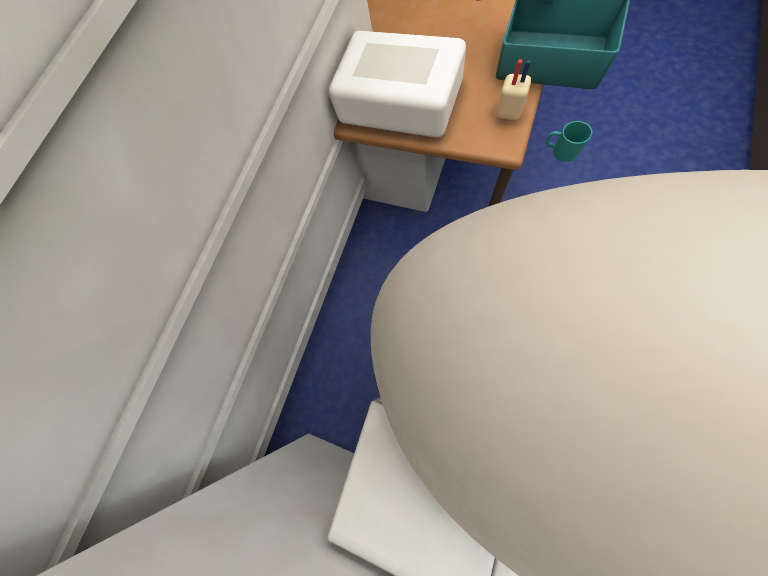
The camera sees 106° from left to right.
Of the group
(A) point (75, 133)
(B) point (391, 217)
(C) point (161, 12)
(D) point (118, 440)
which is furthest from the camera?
(B) point (391, 217)

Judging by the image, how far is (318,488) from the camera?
1.119m

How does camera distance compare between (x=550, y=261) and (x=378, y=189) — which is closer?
(x=550, y=261)

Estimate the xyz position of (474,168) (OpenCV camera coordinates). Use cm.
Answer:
(59.9, -79.1, 194.2)

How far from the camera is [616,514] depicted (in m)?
0.207

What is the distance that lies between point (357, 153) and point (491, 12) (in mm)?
831

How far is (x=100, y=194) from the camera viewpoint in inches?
21.74

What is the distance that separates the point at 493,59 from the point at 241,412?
1783 millimetres

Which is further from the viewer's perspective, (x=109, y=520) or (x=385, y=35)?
(x=385, y=35)

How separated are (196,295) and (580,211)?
873mm

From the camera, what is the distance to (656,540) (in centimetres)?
19.4

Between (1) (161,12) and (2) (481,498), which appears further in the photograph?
(1) (161,12)

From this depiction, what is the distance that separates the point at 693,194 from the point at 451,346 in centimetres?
21.9

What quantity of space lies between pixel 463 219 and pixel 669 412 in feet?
1.025

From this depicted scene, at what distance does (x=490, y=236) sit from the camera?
31.0 centimetres

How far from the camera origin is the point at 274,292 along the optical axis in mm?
1144

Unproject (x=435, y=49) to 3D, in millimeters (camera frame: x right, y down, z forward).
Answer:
(187, -866, 1065)

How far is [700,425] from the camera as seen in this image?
0.533ft

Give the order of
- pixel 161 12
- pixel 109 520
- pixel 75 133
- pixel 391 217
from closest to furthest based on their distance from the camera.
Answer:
1. pixel 75 133
2. pixel 161 12
3. pixel 109 520
4. pixel 391 217

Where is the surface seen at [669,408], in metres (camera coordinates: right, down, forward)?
(0.166, 0.070, 0.171)

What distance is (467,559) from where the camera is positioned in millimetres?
772

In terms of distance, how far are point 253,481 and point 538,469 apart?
1.102 m

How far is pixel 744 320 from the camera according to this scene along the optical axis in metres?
0.156
